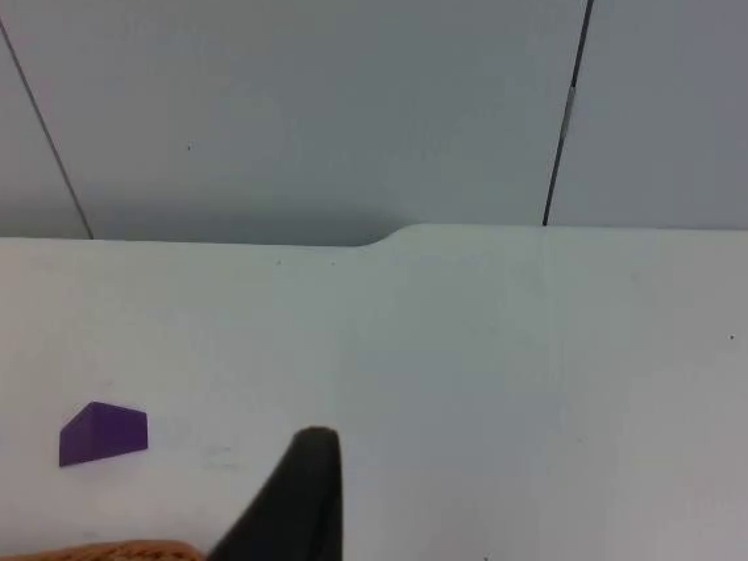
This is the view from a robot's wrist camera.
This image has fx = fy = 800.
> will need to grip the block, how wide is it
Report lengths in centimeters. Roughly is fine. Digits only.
4
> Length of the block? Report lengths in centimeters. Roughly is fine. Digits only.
6
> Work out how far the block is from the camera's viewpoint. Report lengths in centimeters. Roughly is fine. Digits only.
55
